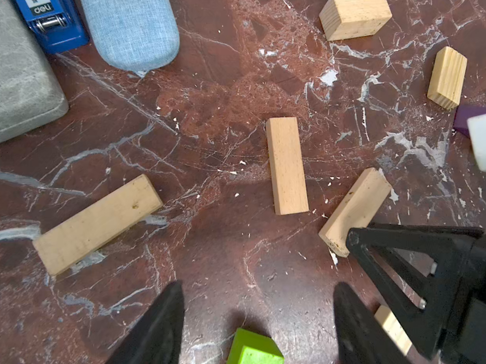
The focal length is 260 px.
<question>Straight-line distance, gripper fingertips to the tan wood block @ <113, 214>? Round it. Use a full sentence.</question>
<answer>The gap from the gripper tips to the tan wood block @ <113, 214> is around 13 cm.</answer>
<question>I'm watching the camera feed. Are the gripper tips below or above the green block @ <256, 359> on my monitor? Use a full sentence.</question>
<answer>In the photo, the gripper tips are above the green block @ <256, 359>.</answer>
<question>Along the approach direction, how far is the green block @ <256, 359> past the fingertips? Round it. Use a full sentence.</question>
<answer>The along-axis distance from the fingertips to the green block @ <256, 359> works out to 3 cm.</answer>
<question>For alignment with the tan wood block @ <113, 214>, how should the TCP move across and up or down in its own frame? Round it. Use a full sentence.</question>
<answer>In the gripper's own frame, pointing the fingers straight at the tan wood block @ <113, 214> calls for a shift of 10 cm left and 3 cm down.</answer>
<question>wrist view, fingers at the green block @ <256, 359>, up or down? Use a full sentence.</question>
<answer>For the jaws to point directly at the green block @ <256, 359>, the camera frame direction is down.</answer>
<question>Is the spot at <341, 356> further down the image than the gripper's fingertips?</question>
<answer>Yes.</answer>
